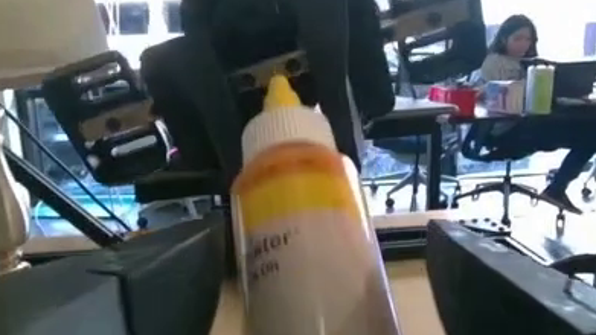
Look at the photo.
<question>What distance separates the bottle at (299, 259) from the camera?
(1) 5.7 centimetres
(2) 10.6 centimetres</question>
<answer>(2)</answer>
<question>wrist camera vertical offset from the gripper's centerline to the bottle at (299, 259)
Measure in cm.</question>
<answer>down by 0.3 centimetres</answer>
<question>how much to nudge the hand left or right for the bottle at (299, 259)
Measure in cm.</question>
<answer>left by 0.7 centimetres</answer>
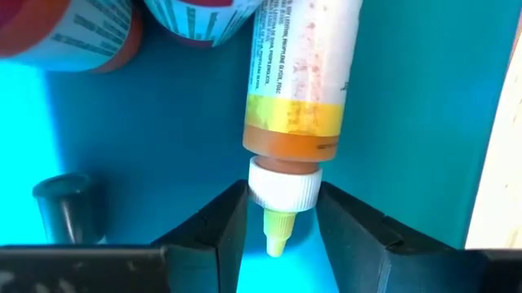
<question>What distance separates the orange bottle at (298, 89) from the camera?
(1) 11.0 centimetres
(2) 5.5 centimetres
(3) 7.8 centimetres</question>
<answer>(3)</answer>
<question>wrist camera vertical offset from the gripper's centerline to the orange bottle at (298, 89)
(1) down by 4.5 centimetres
(2) up by 4.5 centimetres</question>
<answer>(2)</answer>
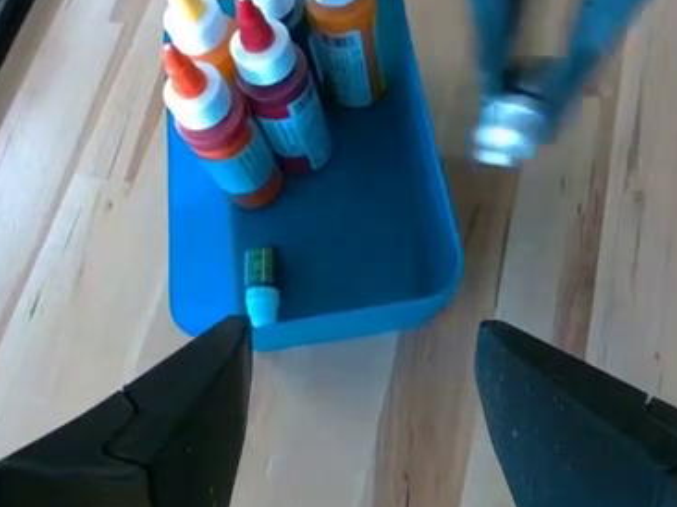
<question>What distance separates the small green vial at (259, 284) from the camera?
(1) 62.6 centimetres
(2) 260.9 centimetres
(3) 127.8 centimetres
(4) 30.7 centimetres</question>
<answer>(4)</answer>
